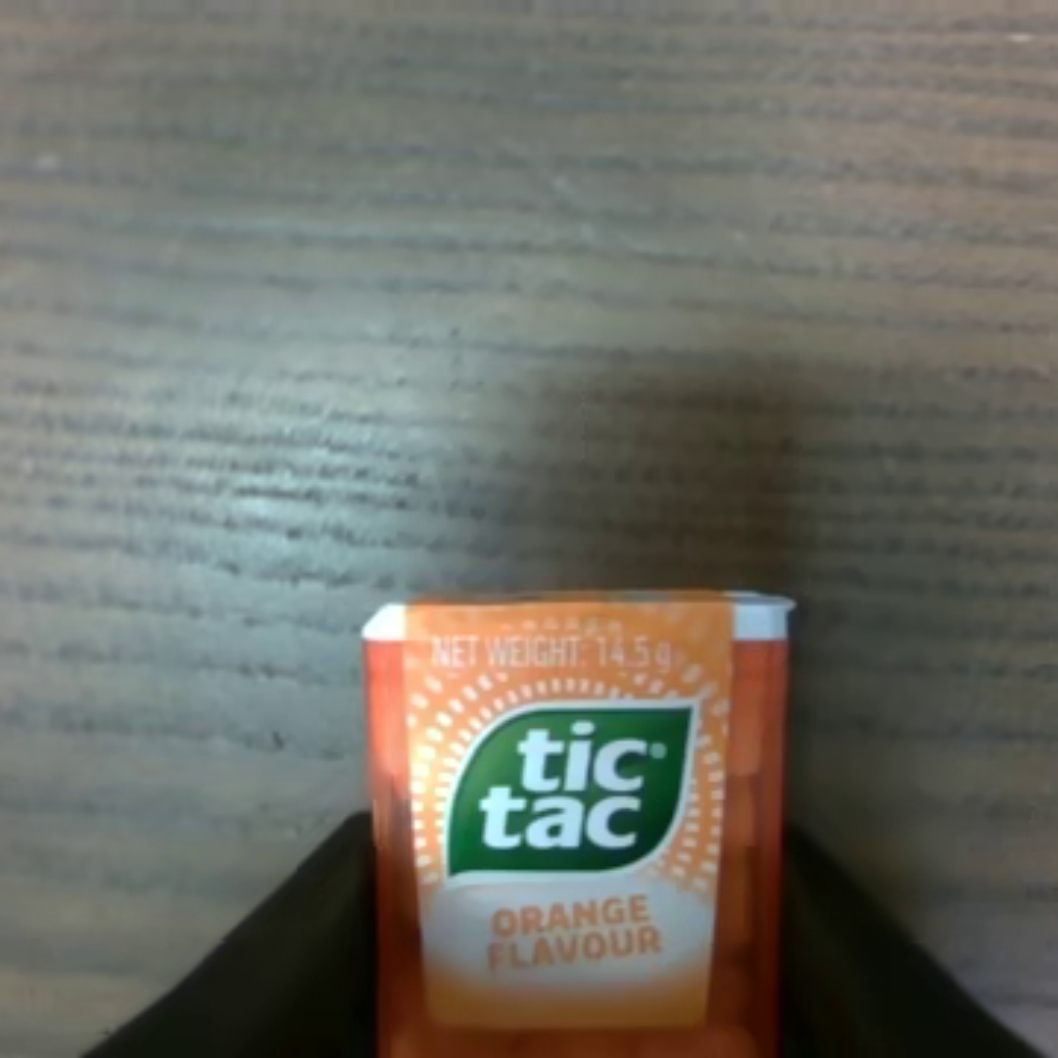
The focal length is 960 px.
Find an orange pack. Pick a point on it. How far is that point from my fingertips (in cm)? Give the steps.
Where the fingertips would meet: pixel (560, 884), depth ≈ 9.6 cm
Orange pack: pixel (574, 709), depth ≈ 7.3 cm
Forward = object depth - fingertip depth = 7.3 - 9.6 = -2.3 cm
Right of the fingertips ≈ 0.1 cm
Down from the fingertips ≈ -2.2 cm
Distance = √(forward² + right² + down²) = √((-2.3)² + 0.1² + (-2.2)²) = 3.2 cm
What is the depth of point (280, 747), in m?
0.097
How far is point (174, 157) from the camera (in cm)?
9.7
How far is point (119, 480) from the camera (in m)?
0.096
